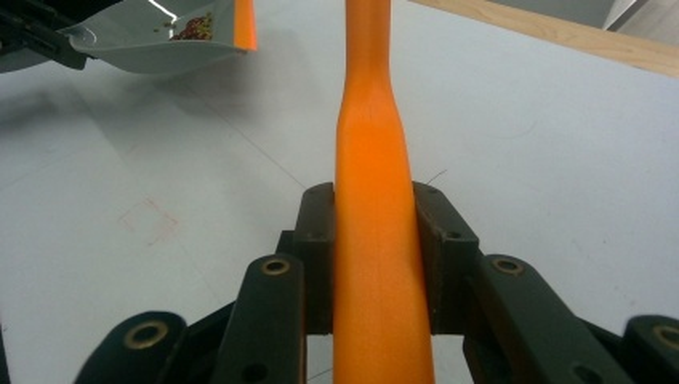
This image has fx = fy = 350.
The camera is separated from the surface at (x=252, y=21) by 27 cm.
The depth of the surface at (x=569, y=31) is 41 cm.
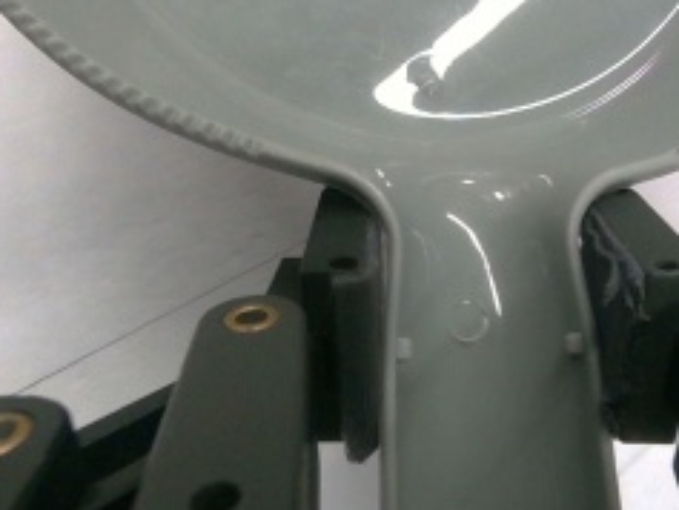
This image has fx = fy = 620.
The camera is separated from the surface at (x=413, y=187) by 10 cm.
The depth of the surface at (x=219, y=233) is 16 cm.
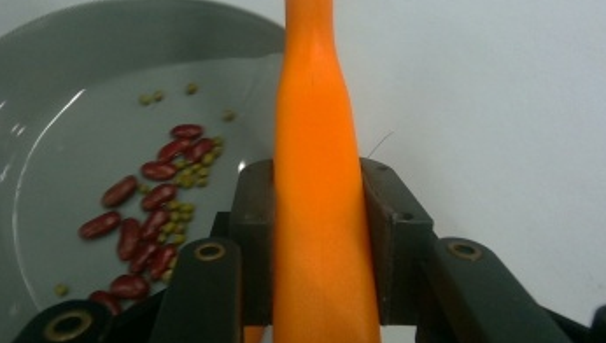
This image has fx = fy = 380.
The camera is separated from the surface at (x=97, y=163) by 17 cm.
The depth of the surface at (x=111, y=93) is 19 cm.
